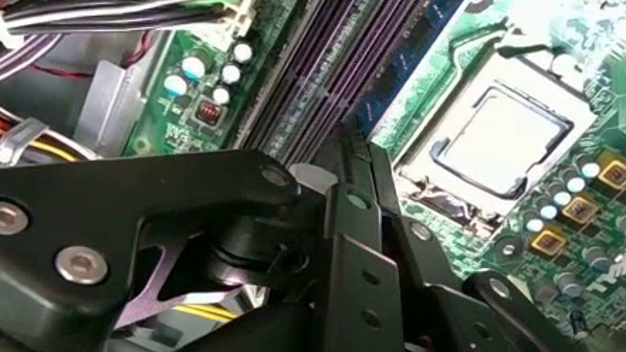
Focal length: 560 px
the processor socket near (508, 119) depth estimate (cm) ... 19.7
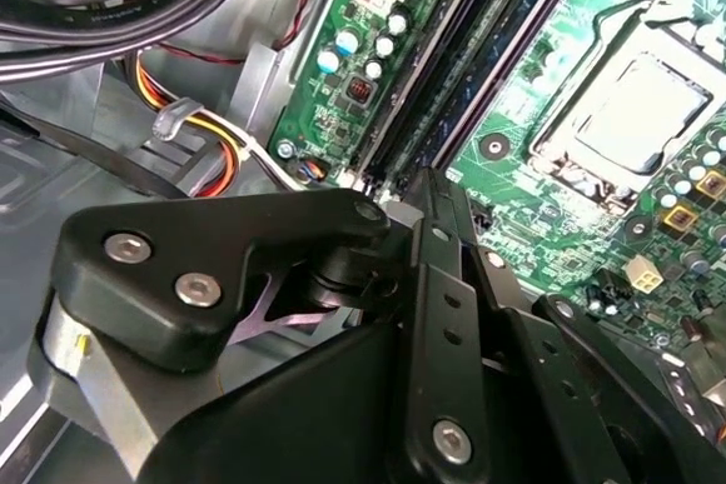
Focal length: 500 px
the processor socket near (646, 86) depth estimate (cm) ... 17.9
